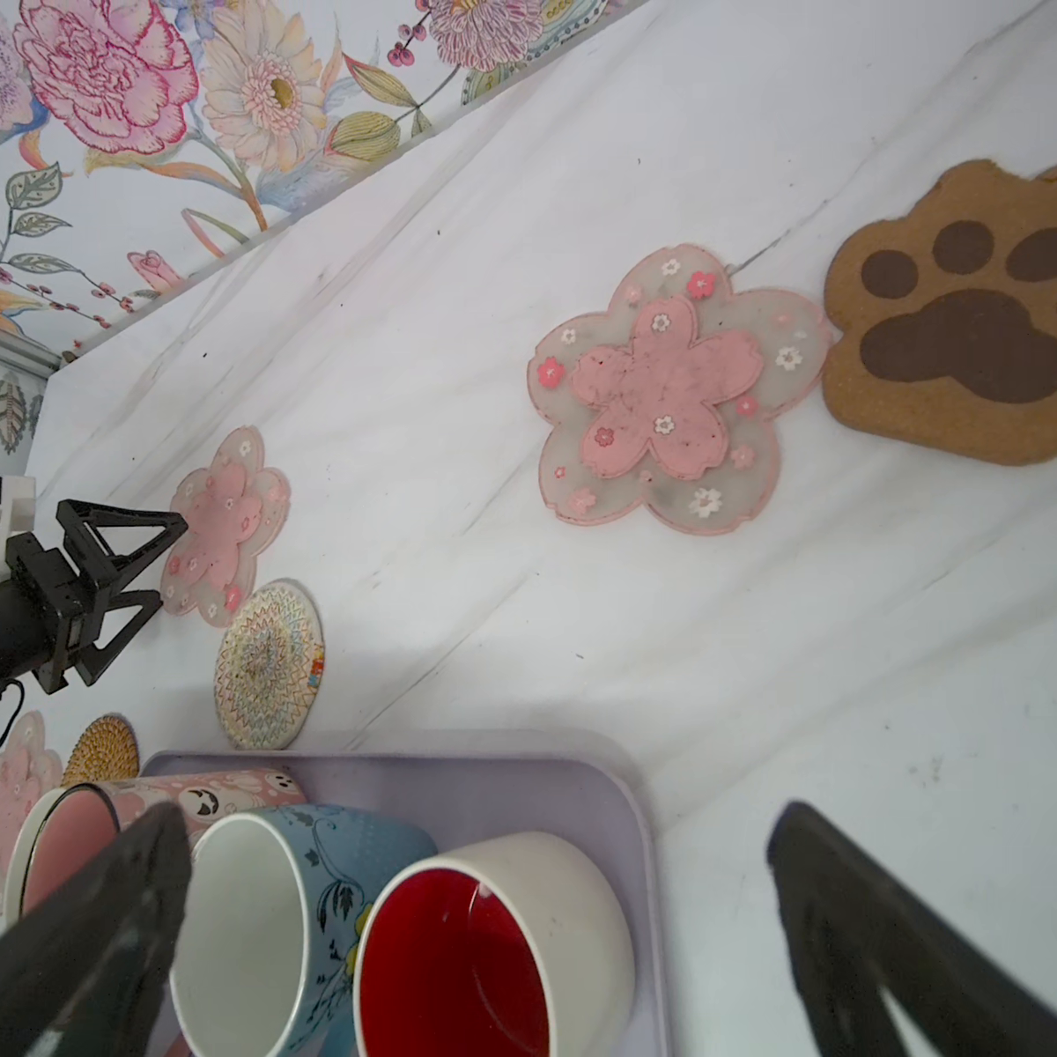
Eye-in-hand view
How far does the paw coaster at pixel (1002,295) lie from the point of view of this shot?
approx. 237 millimeters

Is the width of the translucent pink flower-shaped coaster at pixel (662,380) above 320 millimeters? Answer yes or no.
no

Give an estimate of the distance between the paw coaster at pixel (1002,295) and the red-lined white cup at pixel (498,959).
approx. 338 millimeters

Depth-wise, which is further back, the red-lined white cup at pixel (498,959) or the translucent pink flower-shaped coaster at pixel (662,380)?
the translucent pink flower-shaped coaster

